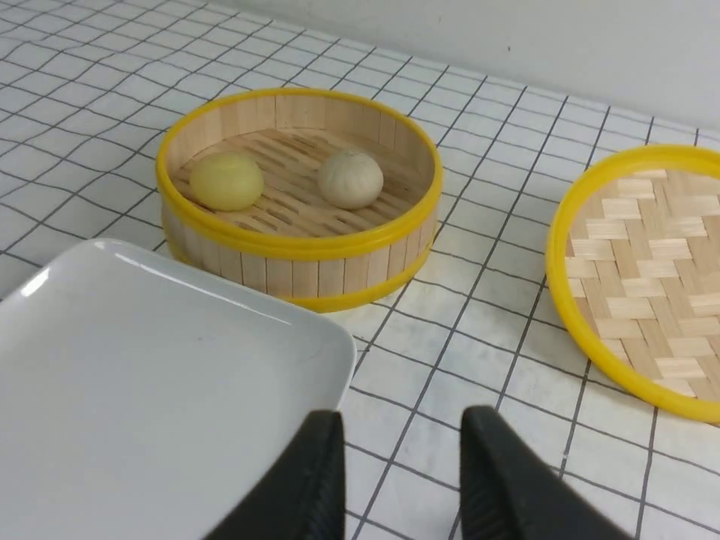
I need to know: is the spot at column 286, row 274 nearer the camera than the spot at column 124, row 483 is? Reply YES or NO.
NO

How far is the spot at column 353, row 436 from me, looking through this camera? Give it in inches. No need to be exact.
It's 16 inches away.

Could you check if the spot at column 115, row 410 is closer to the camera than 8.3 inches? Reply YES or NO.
NO

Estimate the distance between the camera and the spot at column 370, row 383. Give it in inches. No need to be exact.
I'd say 18 inches.

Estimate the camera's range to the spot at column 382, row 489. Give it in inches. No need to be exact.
About 15 inches from the camera.

